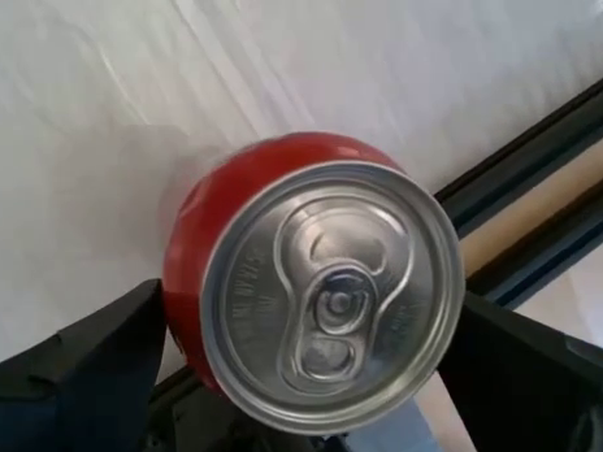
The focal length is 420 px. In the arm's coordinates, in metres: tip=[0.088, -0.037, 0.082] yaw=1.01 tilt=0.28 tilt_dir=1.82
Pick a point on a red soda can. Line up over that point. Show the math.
Red soda can: at (312, 277)
Going straight down, the gripper lands at: (301, 305)
Offset right in the image ≈ -0.007 m, ignoring height (the point only appears right of the landing spot because of the viewpoint)
Offset up in the image ≈ 0.016 m
Image right, in the arm's axes = (cos(yaw), sin(yaw)) = (cos(1.01), sin(1.01)) = (0.532, 0.847)
Image up, in the arm's axes = (-sin(yaw), cos(yaw)) = (-0.847, 0.532)
Move = offset right × image right + offset up × image up = -0.007 × (0.532, 0.847) + 0.016 × (-0.847, 0.532) = (-0.017, 0.003) m
New position = tip + move = (0.088, -0.037) + (-0.017, 0.003) = (0.071, -0.034) m
Distance to move = √((-0.017)² + 0.003²) = 0.017 m
Already lined up (within 0.02 m)? 0.017 < 0.02, so yes
